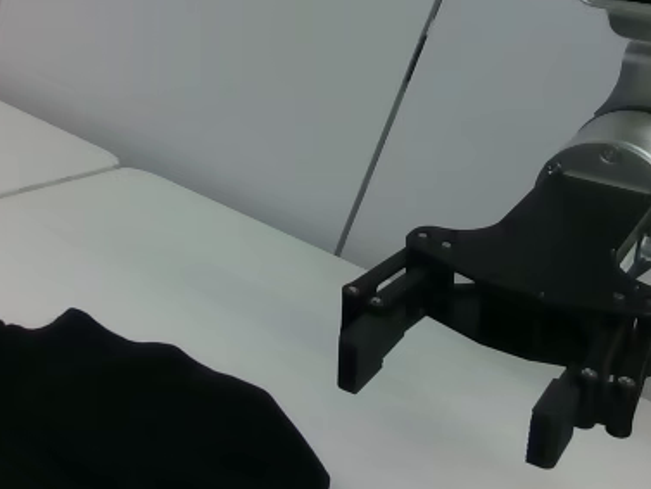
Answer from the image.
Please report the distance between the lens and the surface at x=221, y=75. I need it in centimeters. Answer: 92.2 centimeters.
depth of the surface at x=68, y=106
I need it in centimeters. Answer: 96.0 centimeters.
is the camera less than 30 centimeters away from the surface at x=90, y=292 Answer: No.
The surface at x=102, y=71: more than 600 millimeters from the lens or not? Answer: Yes.
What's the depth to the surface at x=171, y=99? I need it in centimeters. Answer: 93.6 centimeters.
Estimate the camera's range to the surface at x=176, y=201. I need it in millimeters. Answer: 880 millimeters.
